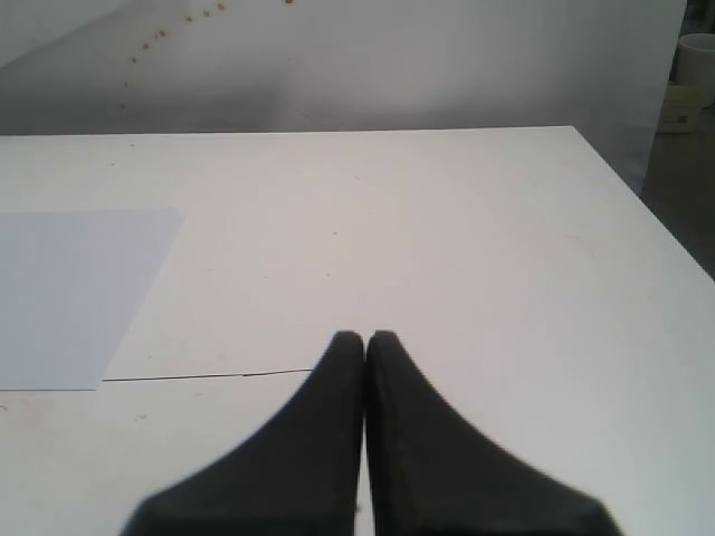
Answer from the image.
### Should the hand be moved left or right to match up with the paper at 78,270?
Easy: left.

### Tell me how much farther the gripper must advance to line up with the paper at 78,270.
It's 30.7 centimetres.

